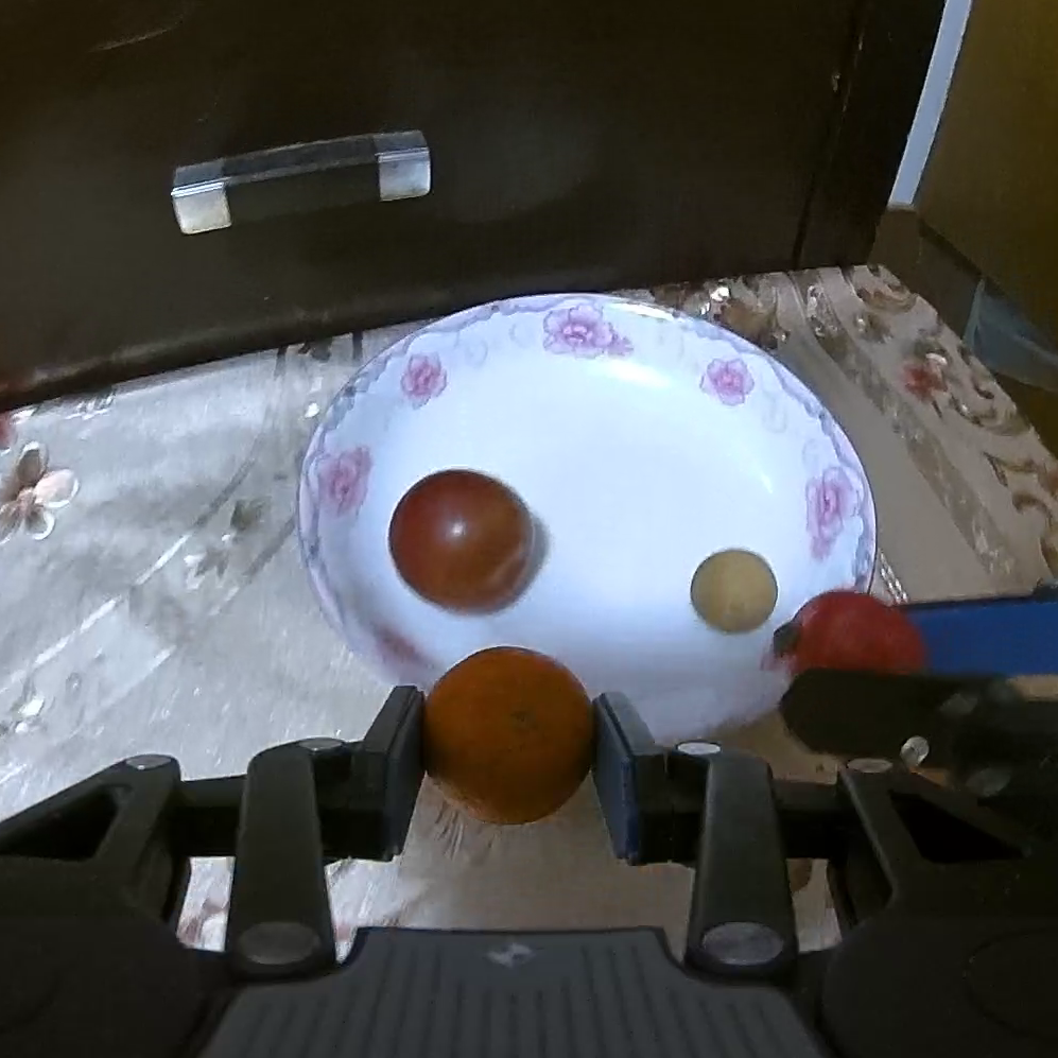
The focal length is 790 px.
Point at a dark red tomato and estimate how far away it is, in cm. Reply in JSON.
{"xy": [840, 628], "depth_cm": 15.6}
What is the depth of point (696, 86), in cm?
26.6
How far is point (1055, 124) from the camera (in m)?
0.572
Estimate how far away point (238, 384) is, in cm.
29.3
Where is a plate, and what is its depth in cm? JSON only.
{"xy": [652, 441], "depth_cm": 28.0}
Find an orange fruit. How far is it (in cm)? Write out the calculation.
Position in the image: (510, 724)
Opposite edges: (508, 647), (508, 822)
Size in the image = 822 - 647 = 175 px
Physical size ~ 3.3 cm
Distance = focal length * physical size / size in the image = 790 * 3.3 / 175 = 14.9 cm
